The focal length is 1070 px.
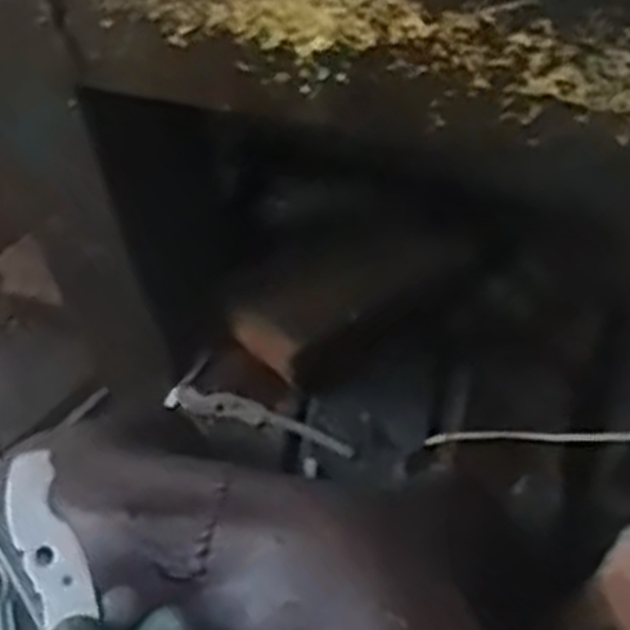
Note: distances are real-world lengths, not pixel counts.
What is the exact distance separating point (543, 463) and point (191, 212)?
0.472 meters

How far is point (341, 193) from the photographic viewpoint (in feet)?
3.561

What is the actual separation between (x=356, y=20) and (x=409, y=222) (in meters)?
0.503

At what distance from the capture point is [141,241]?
1177mm

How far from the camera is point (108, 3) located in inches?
22.53

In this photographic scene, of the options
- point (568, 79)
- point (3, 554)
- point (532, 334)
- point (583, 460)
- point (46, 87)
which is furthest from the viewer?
point (532, 334)

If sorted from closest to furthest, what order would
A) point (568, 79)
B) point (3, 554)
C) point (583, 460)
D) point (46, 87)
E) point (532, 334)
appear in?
point (3, 554), point (568, 79), point (46, 87), point (583, 460), point (532, 334)

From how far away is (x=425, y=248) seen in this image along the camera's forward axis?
41.40 inches

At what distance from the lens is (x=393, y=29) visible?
0.538 m

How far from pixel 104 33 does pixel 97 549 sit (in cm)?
28.6

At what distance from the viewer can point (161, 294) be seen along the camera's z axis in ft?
3.972

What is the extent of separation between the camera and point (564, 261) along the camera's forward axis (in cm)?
108.3

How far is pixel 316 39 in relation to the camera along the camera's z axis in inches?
21.93

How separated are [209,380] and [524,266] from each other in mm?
340

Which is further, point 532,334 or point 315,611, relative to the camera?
point 532,334

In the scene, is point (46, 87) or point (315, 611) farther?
point (46, 87)

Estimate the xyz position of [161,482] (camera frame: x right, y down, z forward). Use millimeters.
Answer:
(-72, 78, 498)

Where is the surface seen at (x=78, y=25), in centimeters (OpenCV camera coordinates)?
(-13.1, -16.1, 59.1)

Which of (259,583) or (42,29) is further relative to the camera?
(42,29)

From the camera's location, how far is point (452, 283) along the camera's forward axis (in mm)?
1088

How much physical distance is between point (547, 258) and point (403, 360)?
0.592 ft

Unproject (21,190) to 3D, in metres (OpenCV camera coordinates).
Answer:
(-0.311, -0.132, 1.127)

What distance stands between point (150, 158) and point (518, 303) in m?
0.411
